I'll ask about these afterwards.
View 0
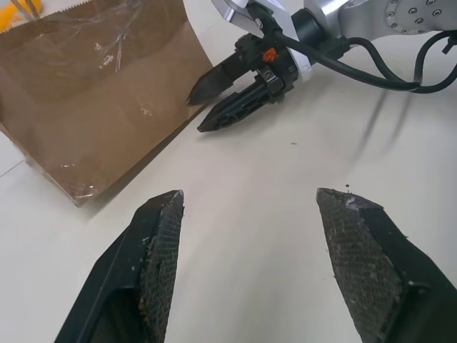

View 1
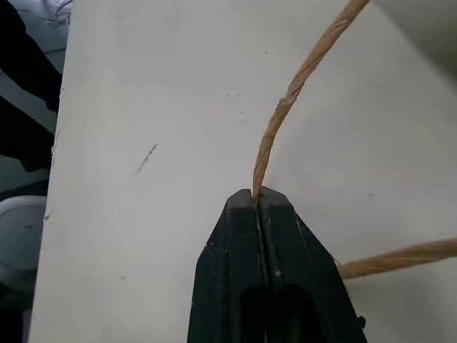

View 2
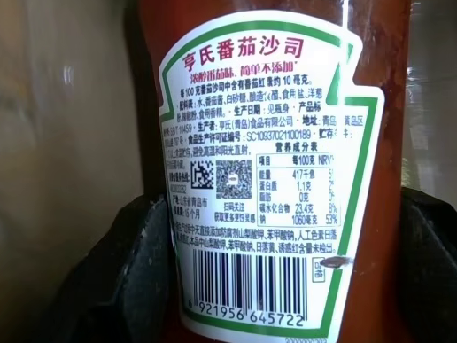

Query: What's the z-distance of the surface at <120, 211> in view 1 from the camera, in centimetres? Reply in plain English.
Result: I'd say 11.1 cm.
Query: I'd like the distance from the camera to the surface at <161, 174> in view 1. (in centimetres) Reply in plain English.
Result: About 11.7 cm.
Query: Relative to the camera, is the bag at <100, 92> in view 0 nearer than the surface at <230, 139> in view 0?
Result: yes
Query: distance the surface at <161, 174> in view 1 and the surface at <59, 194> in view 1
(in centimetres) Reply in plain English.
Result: They're about 4.3 cm apart.
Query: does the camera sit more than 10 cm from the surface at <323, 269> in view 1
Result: no
